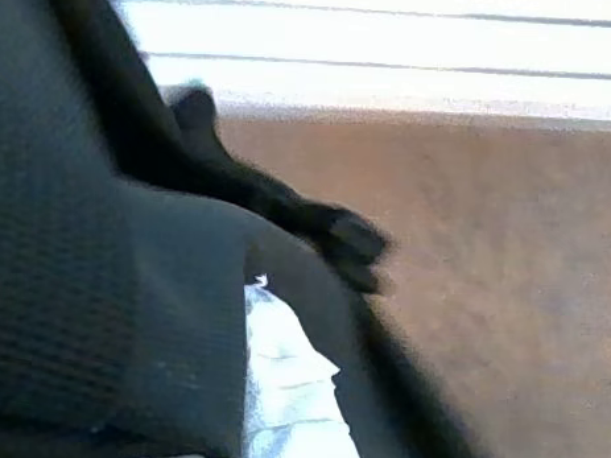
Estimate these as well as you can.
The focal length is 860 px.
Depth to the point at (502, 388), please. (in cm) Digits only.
80.1
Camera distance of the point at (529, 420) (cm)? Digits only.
80.7
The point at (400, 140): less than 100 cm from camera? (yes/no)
yes
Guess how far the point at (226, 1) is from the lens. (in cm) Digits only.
66.9
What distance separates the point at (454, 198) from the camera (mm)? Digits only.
774
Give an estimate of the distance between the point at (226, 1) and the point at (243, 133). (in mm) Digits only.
98
